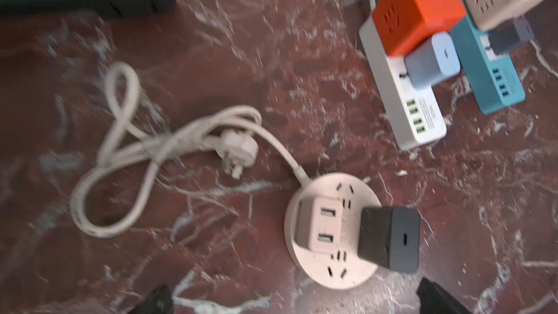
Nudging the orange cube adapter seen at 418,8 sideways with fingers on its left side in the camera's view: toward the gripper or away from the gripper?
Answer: away from the gripper
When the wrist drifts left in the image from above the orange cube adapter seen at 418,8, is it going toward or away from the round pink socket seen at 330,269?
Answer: toward
